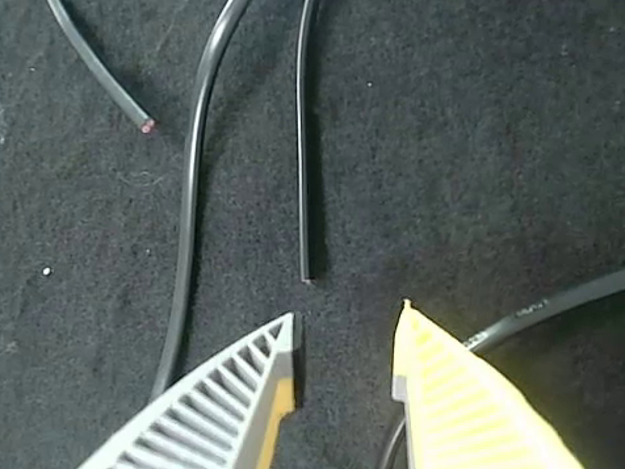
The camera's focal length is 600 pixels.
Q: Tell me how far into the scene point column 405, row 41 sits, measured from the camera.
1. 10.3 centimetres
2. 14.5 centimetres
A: 2.
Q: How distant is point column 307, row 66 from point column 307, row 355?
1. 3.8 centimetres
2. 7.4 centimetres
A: 2.
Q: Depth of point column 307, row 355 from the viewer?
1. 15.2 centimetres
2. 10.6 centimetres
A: 1.
